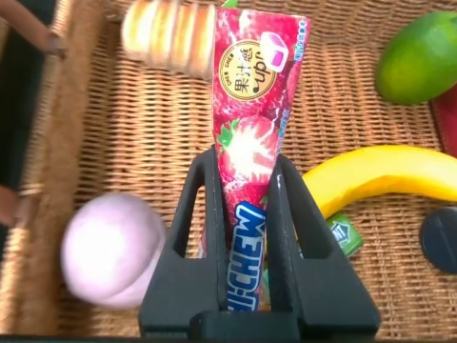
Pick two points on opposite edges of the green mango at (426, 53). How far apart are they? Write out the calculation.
Actual size ≈ 6.3 cm
Edges: (406, 25), (451, 88)
Size in the image = √((451 − 406)² + (88 − 25)²) = 77 px
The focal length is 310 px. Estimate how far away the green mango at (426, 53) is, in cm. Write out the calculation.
Depth = focal length × actual size / size in the image = 310 × 6.3 / 77 = 25.4 cm
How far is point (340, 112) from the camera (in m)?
0.29
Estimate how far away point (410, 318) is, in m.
0.23
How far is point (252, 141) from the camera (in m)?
0.10
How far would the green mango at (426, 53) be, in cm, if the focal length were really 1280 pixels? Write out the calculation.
Depth = focal length × actual size / size in the image = 1280 × 6.3 / 77 = 104.7 cm
